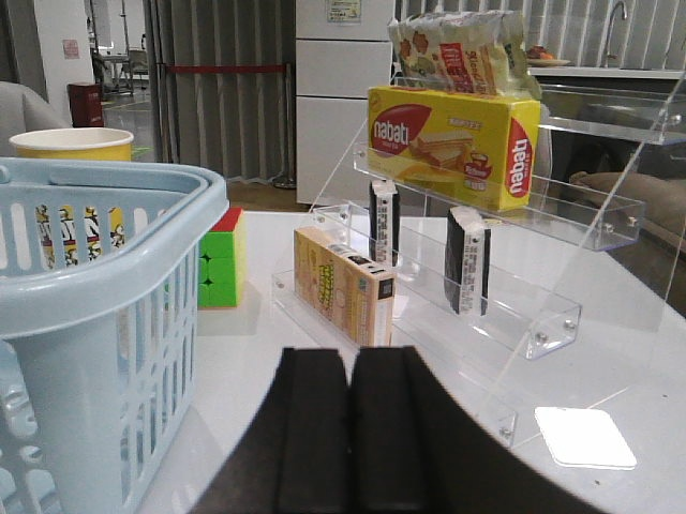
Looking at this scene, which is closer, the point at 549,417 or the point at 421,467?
the point at 421,467

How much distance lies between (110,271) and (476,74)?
15.57 inches

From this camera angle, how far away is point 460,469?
0.07 m

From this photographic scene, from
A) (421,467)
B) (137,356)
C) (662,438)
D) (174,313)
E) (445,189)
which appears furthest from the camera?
(445,189)

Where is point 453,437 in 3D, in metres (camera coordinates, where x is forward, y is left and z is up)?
(0.081, -0.017, -0.029)

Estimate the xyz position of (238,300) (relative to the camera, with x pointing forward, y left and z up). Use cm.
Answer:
(59.4, 11.4, -6.3)

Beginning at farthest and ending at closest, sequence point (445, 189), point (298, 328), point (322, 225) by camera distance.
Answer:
point (322, 225) → point (298, 328) → point (445, 189)

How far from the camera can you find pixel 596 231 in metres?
0.37

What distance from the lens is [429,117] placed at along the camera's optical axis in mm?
498

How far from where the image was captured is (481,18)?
18.46 inches

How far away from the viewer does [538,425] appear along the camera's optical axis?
420 mm

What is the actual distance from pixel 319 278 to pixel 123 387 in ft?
0.95

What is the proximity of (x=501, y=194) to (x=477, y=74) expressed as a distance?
12.8 cm

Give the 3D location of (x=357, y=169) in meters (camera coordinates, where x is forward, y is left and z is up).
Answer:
(0.610, -0.021, 0.087)

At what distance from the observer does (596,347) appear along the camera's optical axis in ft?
1.75

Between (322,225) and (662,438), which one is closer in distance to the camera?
(662,438)

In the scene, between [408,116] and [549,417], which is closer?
[549,417]

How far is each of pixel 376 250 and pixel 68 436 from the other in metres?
0.32

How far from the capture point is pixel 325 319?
550 mm

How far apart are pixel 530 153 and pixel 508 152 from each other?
25 mm

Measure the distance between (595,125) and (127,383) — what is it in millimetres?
379

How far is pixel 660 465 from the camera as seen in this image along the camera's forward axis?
0.38m

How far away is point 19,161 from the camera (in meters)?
0.41
